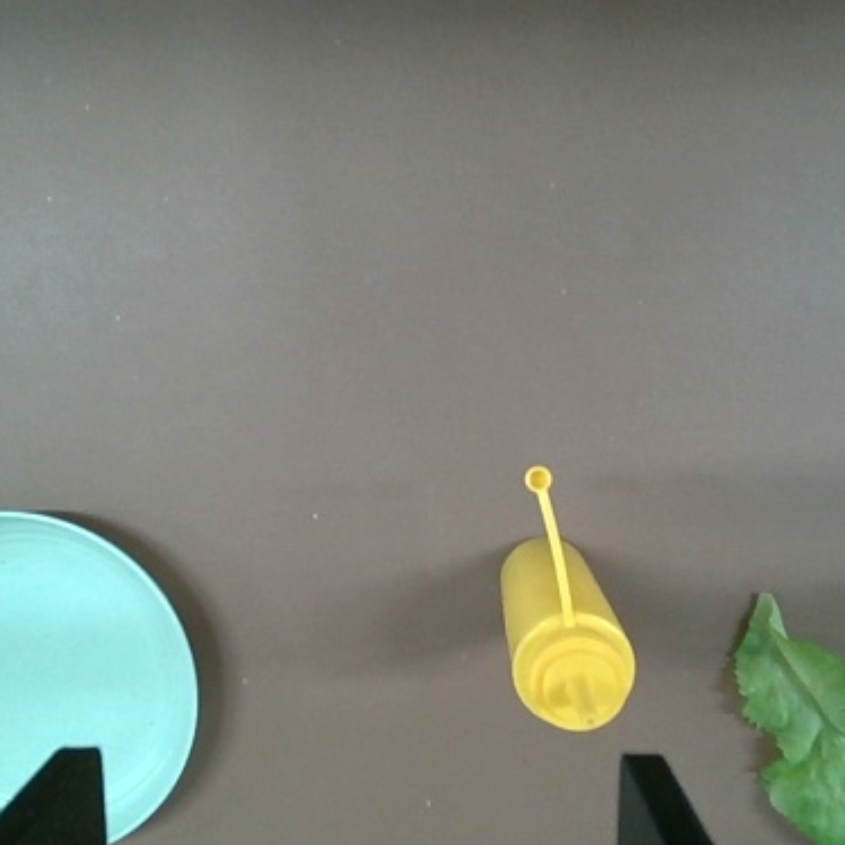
**Question:** Sweeping your eyes across from the right edge, would the yellow squeeze bottle near (x=574, y=667) be seen before or after the midpoint?
**Answer:** before

**Question:** Nudging the yellow squeeze bottle near (x=574, y=667) so it sits nearer the image's vertical centre line means moving it which way, left or right?
**Answer:** left

